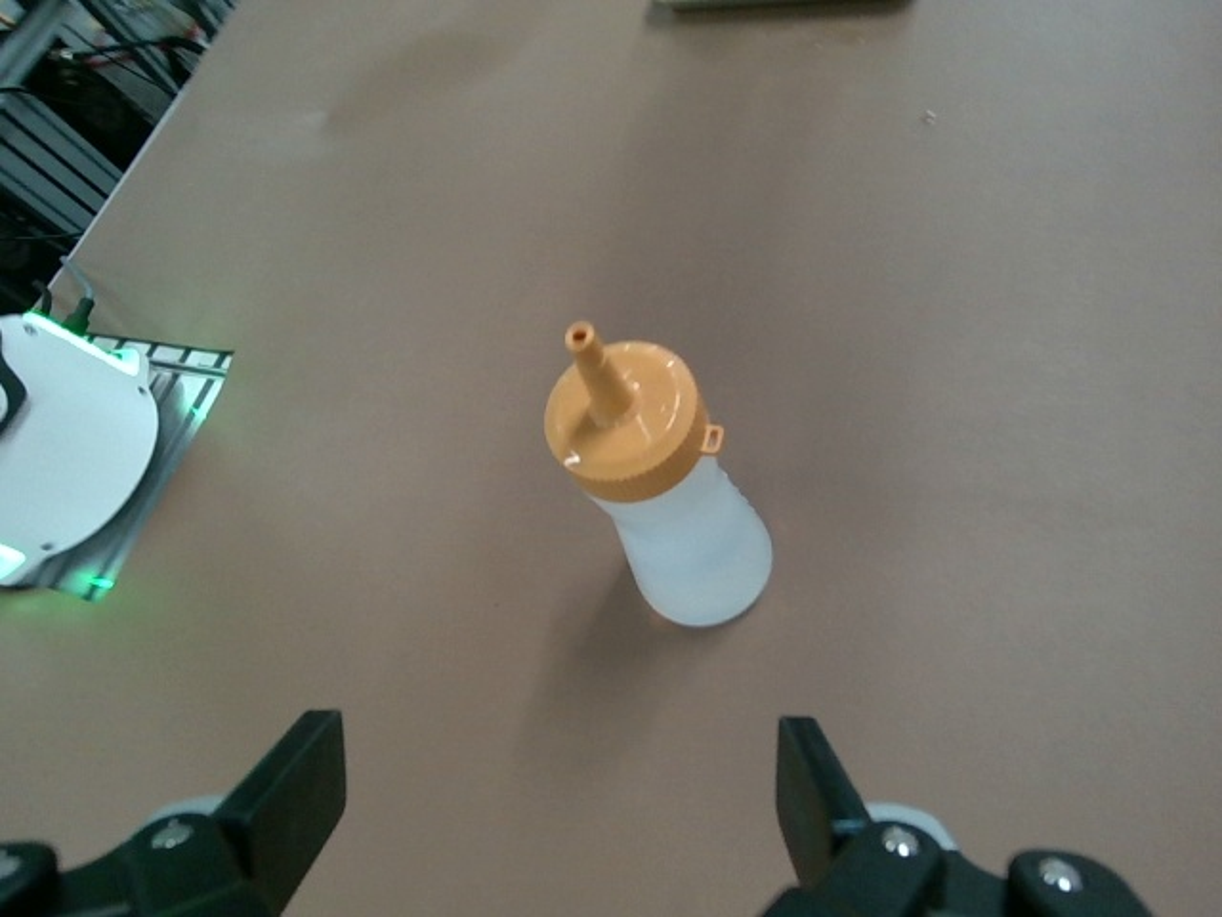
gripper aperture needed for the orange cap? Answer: approximately 6.5 centimeters
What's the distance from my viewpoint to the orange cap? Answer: approximately 24.9 centimeters
